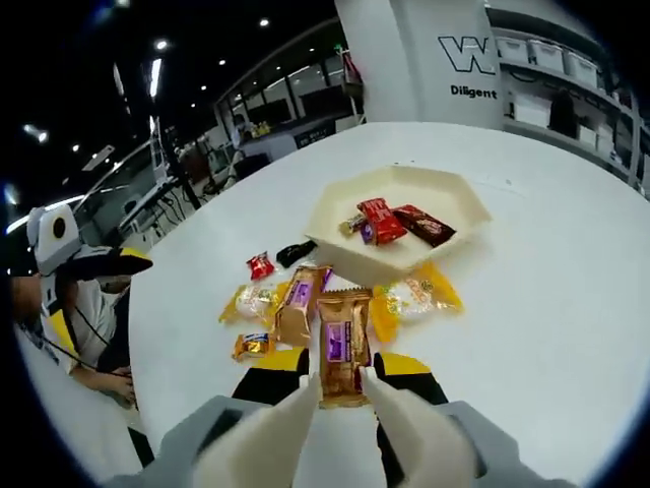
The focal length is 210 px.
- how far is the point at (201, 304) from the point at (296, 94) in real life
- 4335 mm
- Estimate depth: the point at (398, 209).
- The point at (398, 209) sits about 239 mm away.
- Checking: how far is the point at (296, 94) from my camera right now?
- Its depth is about 3200 mm.
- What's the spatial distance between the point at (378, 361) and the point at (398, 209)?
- Roughly 185 mm in a straight line.
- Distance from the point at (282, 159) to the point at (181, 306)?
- Best guess: 625 mm.
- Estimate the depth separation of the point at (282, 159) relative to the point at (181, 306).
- I'd say 469 mm.
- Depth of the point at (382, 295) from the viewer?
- Roughly 161 mm.
